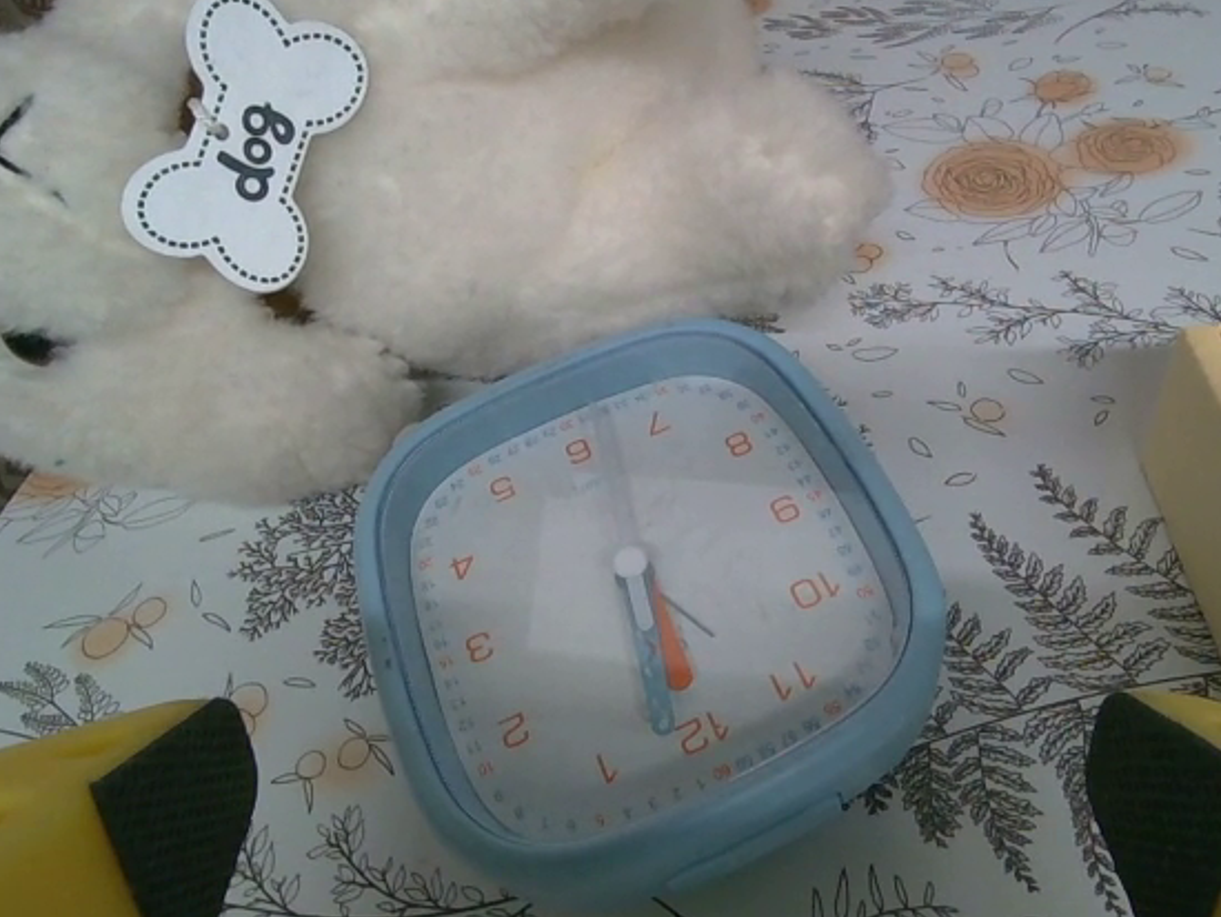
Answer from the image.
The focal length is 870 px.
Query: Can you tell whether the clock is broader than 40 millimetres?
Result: Yes.
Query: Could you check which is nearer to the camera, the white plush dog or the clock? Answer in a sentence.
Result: The clock is in front.
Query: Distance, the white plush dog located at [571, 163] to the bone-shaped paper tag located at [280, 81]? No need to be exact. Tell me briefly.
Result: About 58 millimetres apart.
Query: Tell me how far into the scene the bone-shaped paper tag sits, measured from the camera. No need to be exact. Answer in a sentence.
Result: It's about 165 millimetres away.
